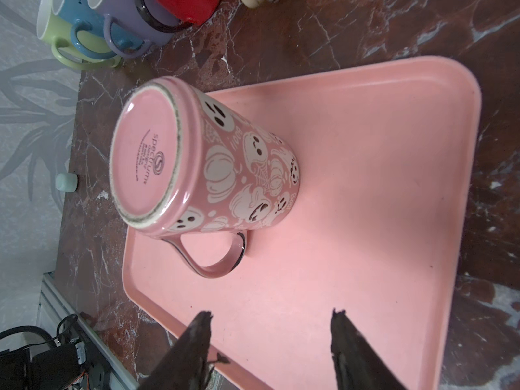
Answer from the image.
is the pink tray at (378, 126) closer to the camera than the pink ghost mug at (203, 174) or farther? one word please farther
The pink ghost mug at (203, 174) is where the handle at (225, 266) needs to go. Does it have to move closer to the camera or farther from the camera? closer
To put the pink tray at (378, 126) where the pink ghost mug at (203, 174) is, should it go right or left in the photo? left
Judging by the photo, is the pink tray at (378, 126) more to the left or more to the right than the handle at (225, 266)? right
To reach the handle at (225, 266) in this image, which way should the pink ghost mug at (203, 174) go vertically? down
